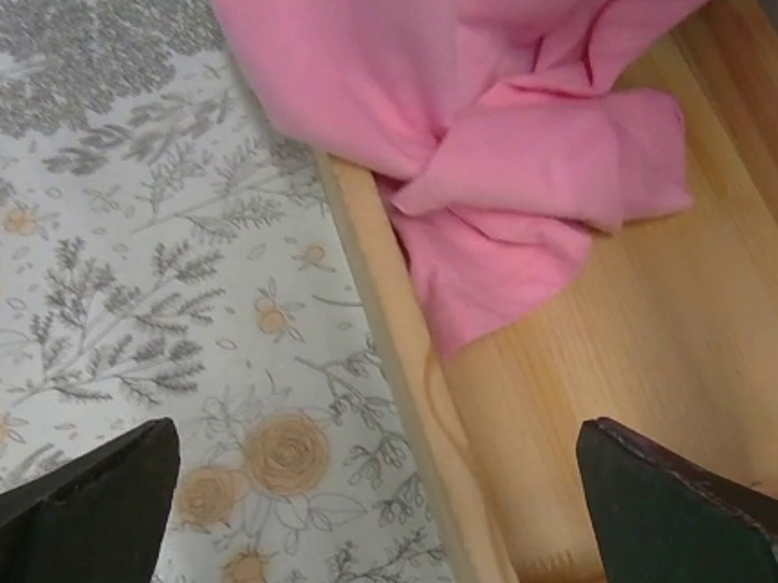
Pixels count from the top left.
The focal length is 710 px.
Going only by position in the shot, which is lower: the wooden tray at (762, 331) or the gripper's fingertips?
The gripper's fingertips.
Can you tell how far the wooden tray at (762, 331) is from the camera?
Approximately 13.8 inches.
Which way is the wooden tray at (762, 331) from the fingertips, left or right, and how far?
7.5 inches right.
